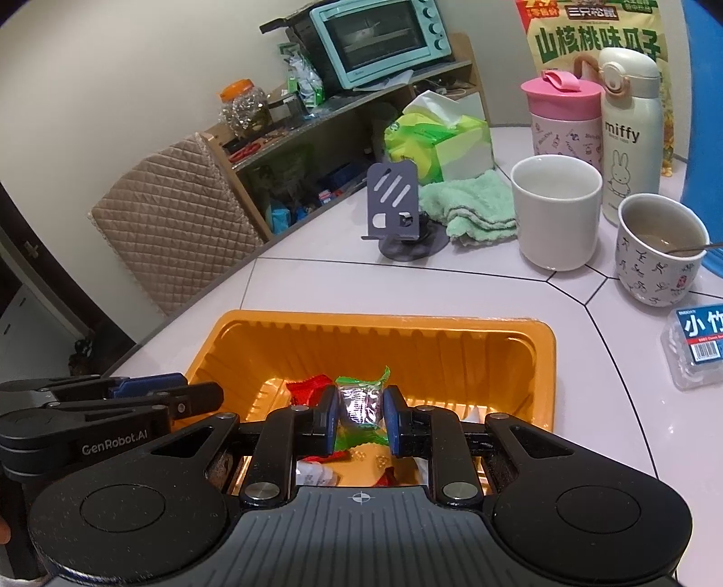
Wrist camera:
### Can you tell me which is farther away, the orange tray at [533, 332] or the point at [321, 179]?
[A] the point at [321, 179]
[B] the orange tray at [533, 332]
A

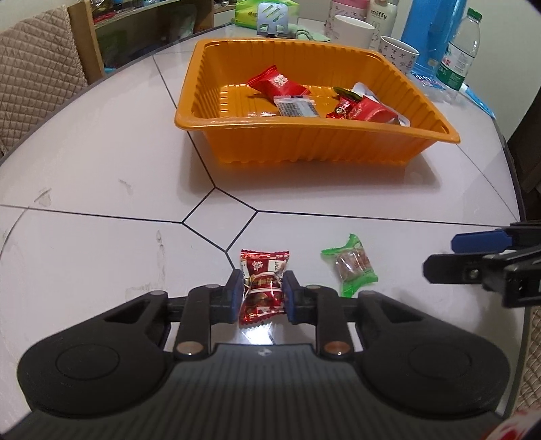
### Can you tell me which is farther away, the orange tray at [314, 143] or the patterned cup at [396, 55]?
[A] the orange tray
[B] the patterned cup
B

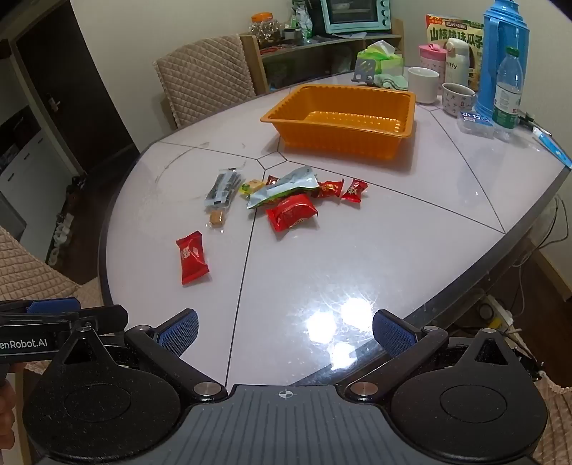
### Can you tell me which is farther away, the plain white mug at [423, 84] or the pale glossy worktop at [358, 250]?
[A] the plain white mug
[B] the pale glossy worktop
A

